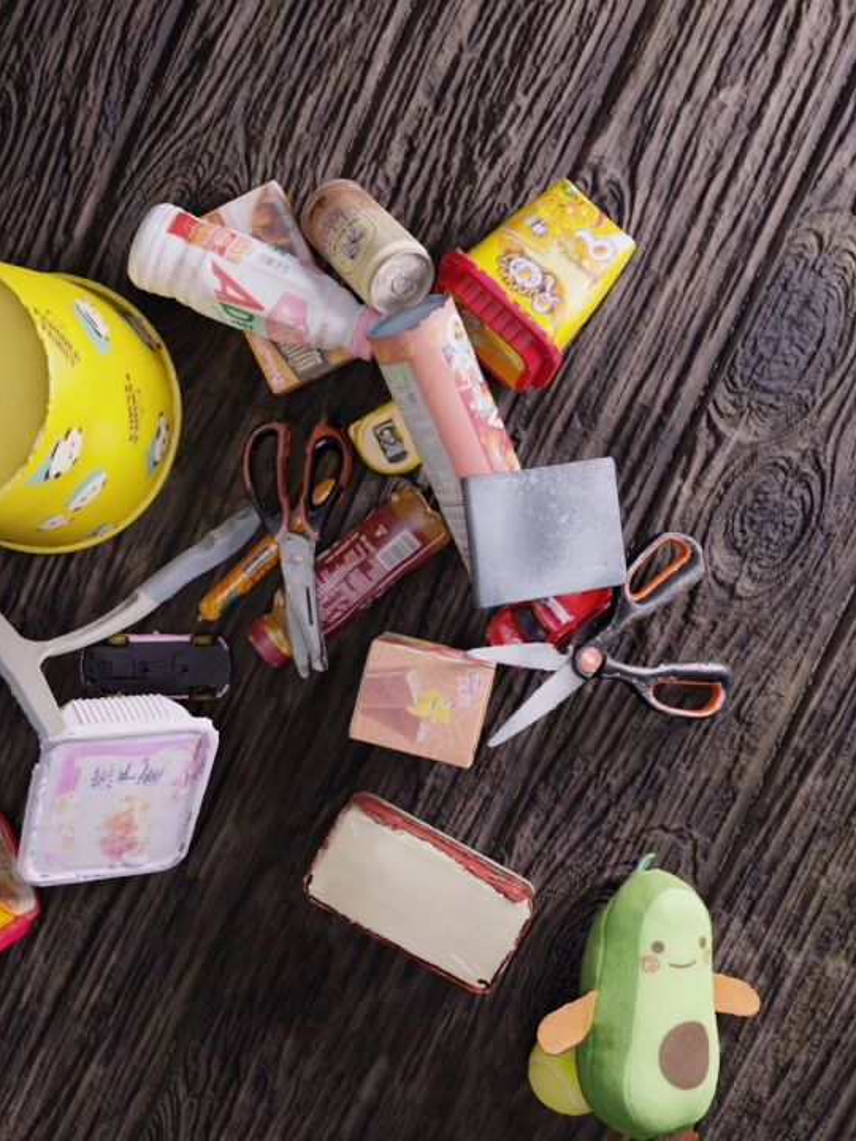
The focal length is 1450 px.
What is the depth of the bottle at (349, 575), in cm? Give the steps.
Endpoints: (259, 654), (433, 507)
Real size ≈ 17.8 cm
Size in the image = √((433 - 259)² + (654 - 507)²) = 228 px
Distance = focal length × real size / size in the image = 1450 × 17.8 / 228 = 113.2 cm
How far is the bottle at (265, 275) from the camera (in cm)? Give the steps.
Endpoints: (129, 247), (370, 347)
Real size ≈ 19.9 cm
Size in the image = √((370 - 129)² + (347 - 247)²) = 261 px
Distance = focal length × real size / size in the image = 1450 × 19.9 / 261 = 110.6 cm
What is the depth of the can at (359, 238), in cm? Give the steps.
Endpoints: (313, 193), (421, 301)
Real size ≈ 11.5 cm
Size in the image = √((421 - 313)² + (301 - 193)²) = 153 px
Distance = focal length × real size / size in the image = 1450 × 11.5 / 153 = 109.0 cm
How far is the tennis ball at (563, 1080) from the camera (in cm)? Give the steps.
Endpoints: (540, 1045), (560, 1113)
Real size ≈ 5.6 cm
Size in the image = √((560 - 540)² + (1113 - 1045)²) = 71 px
Distance = focal length × real size / size in the image = 1450 × 5.6 / 71 = 114.4 cm
